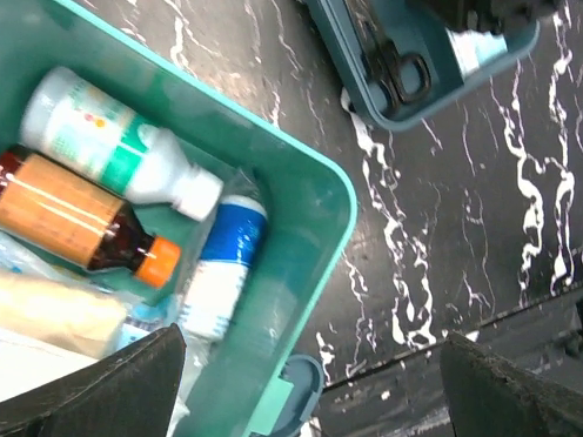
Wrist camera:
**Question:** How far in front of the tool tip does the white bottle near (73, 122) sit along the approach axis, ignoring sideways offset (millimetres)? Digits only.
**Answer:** 118

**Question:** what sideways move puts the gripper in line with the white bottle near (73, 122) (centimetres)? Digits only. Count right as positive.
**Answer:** -11.6

